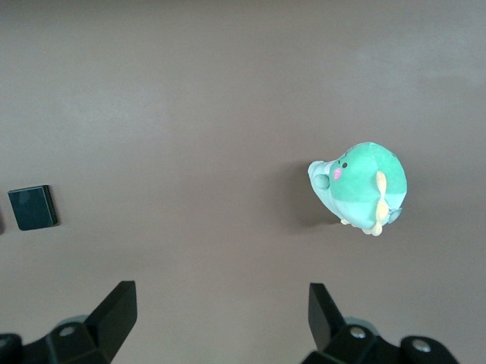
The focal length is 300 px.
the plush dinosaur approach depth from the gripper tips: 9.0 inches.
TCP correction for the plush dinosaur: 6.6 inches to the right, 1.2 inches up.
